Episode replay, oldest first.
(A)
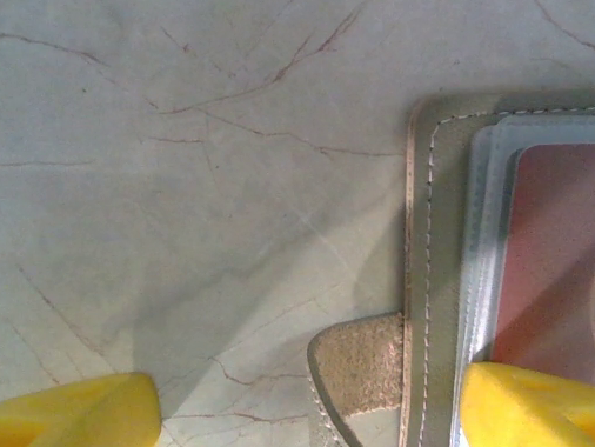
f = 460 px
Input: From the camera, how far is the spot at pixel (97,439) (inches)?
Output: 2.8 inches.
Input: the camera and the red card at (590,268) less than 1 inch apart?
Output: No.
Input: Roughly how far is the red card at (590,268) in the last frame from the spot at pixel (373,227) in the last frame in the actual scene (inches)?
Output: 1.5 inches.
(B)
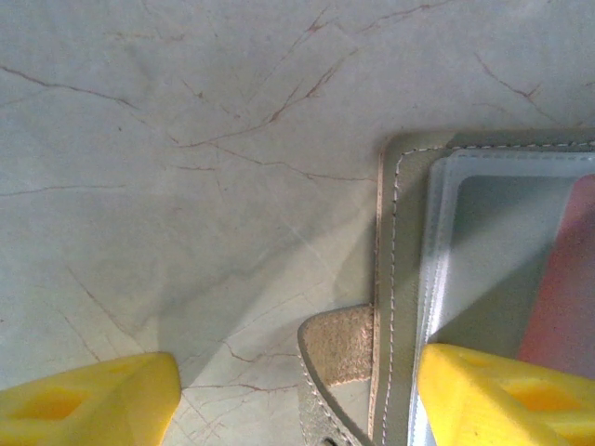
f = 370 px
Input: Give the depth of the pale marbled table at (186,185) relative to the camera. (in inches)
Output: 3.0 inches.
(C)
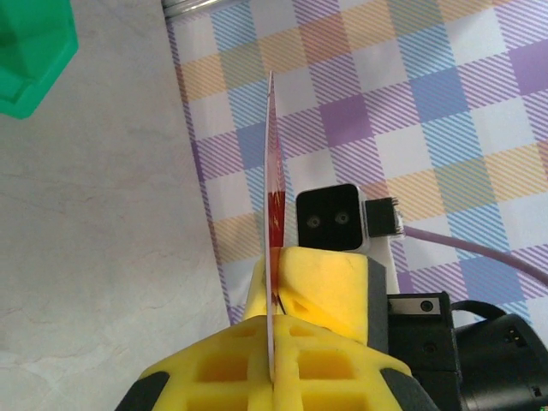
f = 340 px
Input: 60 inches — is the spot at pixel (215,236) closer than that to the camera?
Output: Yes.
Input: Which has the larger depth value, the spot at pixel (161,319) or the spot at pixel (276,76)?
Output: The spot at pixel (276,76).
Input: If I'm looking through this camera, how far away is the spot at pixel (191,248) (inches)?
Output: 20.9 inches.
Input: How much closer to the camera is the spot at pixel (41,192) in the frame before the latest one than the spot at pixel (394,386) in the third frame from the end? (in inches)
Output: 0.9 inches.
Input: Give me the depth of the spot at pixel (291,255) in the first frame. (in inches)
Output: 3.3 inches.
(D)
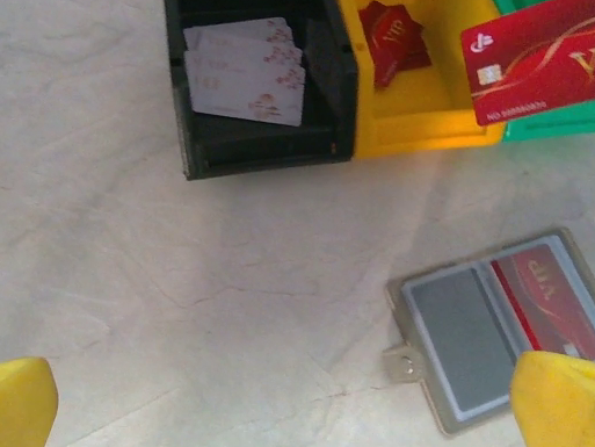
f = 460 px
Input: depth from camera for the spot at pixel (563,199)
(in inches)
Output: 15.0 inches.
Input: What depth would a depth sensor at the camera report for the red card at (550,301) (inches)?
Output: 13.3 inches.
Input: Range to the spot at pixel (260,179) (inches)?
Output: 13.6 inches.
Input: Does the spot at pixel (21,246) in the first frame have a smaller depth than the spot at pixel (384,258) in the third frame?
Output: Yes.
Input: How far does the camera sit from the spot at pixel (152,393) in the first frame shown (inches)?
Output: 3.7 inches.
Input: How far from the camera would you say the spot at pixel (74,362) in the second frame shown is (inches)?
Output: 3.4 inches.
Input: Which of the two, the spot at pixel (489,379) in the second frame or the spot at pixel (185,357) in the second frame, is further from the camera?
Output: The spot at pixel (185,357) in the second frame.
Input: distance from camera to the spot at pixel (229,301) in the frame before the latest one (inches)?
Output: 26.7 inches.
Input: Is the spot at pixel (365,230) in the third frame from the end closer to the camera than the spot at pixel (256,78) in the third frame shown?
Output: Yes.
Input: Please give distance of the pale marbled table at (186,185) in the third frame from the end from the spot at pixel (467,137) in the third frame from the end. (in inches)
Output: 2.4 inches.
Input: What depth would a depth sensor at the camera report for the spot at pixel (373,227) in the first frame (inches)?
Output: 3.3 inches.
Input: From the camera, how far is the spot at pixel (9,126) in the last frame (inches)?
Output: 12.9 inches.
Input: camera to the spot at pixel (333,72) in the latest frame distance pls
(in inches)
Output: 12.3 inches.
